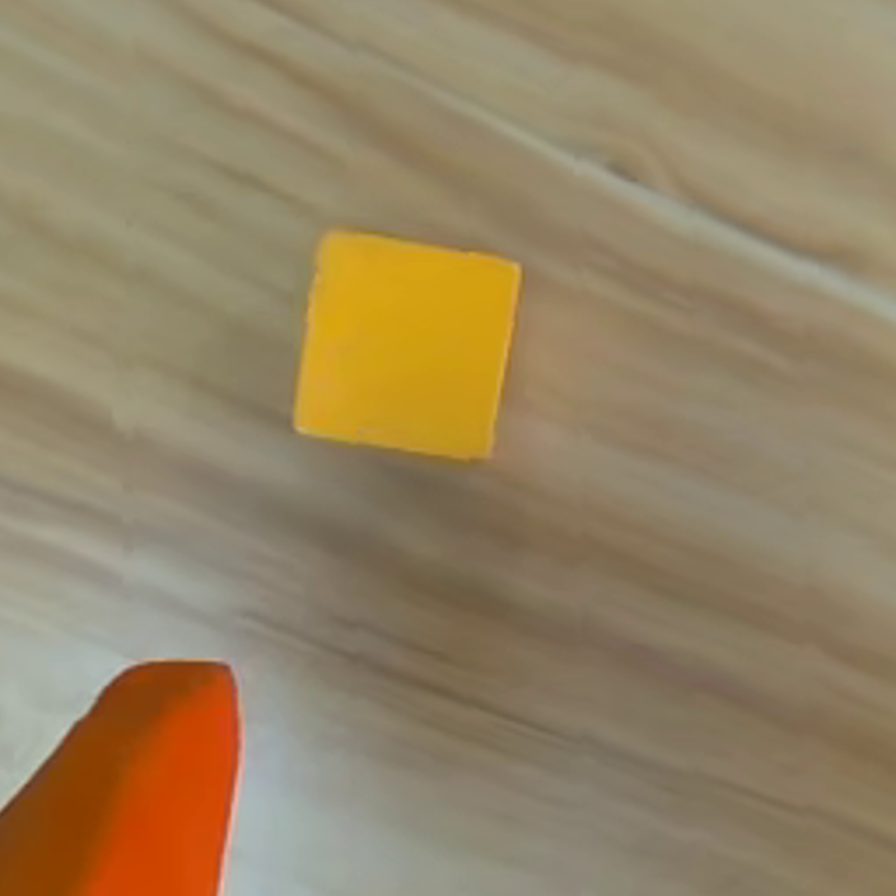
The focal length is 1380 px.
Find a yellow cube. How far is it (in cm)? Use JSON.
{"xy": [407, 348], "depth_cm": 26.2}
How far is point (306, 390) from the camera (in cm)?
26.1
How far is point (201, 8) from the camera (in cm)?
28.9
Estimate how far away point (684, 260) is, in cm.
30.9
